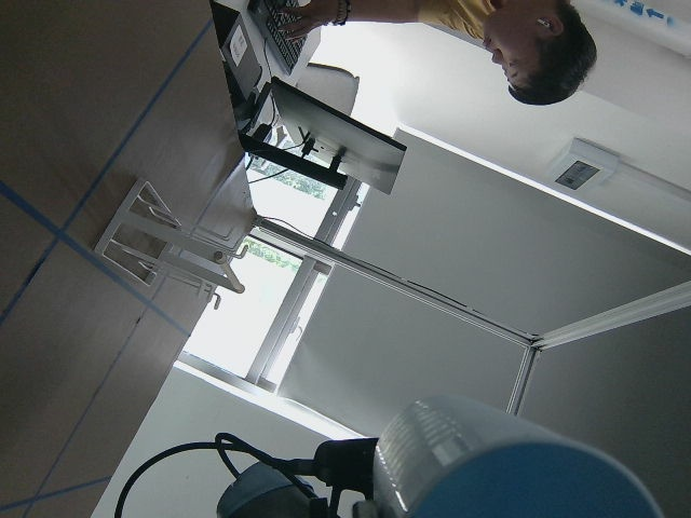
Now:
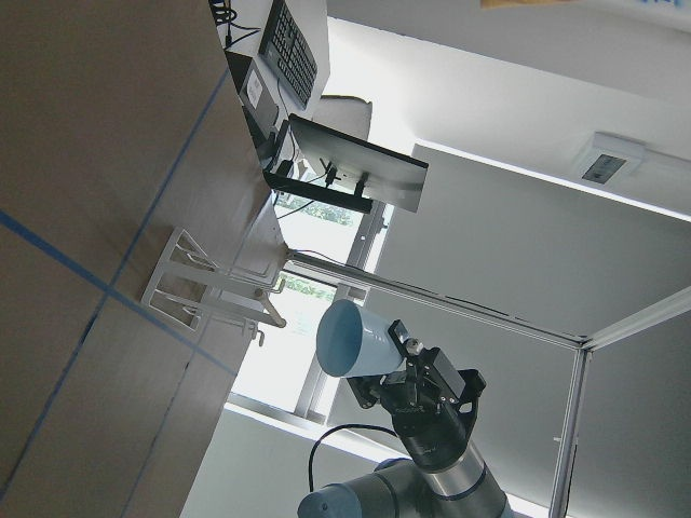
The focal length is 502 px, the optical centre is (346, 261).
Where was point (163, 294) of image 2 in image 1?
[119, 245]
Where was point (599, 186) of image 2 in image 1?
[570, 191]
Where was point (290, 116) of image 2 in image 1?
[274, 79]
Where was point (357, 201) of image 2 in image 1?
[332, 175]
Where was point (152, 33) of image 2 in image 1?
out of view
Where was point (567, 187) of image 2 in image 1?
[539, 190]
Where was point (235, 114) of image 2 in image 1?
[215, 69]
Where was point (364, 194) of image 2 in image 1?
[340, 169]
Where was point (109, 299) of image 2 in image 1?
[60, 243]
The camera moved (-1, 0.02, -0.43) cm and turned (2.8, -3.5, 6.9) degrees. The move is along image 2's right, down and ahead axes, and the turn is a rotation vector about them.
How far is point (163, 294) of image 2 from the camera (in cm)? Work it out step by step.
Match in image 1: (119, 245)
Lens distortion: small
Corrected for the turn = (119, 245) rotated by (-2.8, 3.5, -6.9) degrees = (156, 294)
Parallax in x = 156 - 163 = -7 px, too small to triangulate
Estimated depth ≈ 79.9 cm
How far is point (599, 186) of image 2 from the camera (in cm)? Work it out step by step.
Match in image 1: (570, 191)
Lens distortion: small
Corrected for the turn = (570, 191) rotated by (-2.8, 3.5, -6.9) degrees = (597, 185)
Parallax in x = 597 - 599 = -2 px, too small to triangulate
Estimated depth ≈ 282.8 cm
